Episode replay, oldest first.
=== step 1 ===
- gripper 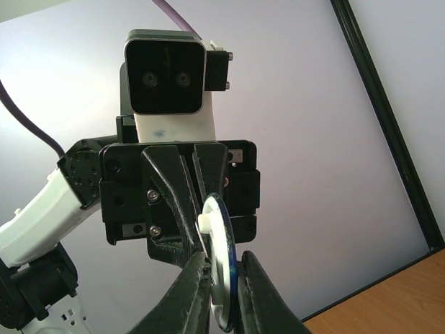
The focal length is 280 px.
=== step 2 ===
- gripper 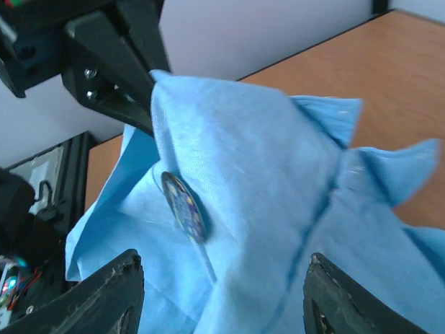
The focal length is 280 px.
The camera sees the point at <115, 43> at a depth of 14 cm.
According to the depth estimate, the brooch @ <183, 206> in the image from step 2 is 15 cm from the camera.
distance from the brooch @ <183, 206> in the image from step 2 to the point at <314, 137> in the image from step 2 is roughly 9 cm
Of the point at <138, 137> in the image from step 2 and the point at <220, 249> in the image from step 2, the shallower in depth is the point at <220, 249> in the image from step 2.
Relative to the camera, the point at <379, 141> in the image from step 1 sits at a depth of 78 cm.
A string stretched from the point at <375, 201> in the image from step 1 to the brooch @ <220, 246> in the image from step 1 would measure 81 cm.
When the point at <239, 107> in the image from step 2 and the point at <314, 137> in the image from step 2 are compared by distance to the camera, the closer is the point at <239, 107> in the image from step 2.
